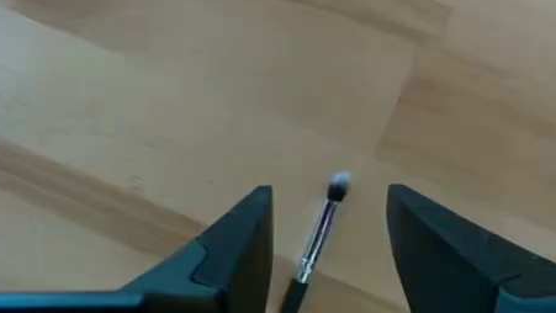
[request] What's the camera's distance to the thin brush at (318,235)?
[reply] The depth is 5.8in.
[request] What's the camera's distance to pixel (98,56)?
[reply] The depth is 5.8in.
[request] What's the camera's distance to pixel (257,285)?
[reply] The depth is 3.3in.
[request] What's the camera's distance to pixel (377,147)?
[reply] The depth is 5.5in.
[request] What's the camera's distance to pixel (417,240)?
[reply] The depth is 3.4in.
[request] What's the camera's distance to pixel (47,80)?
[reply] The depth is 6.0in.
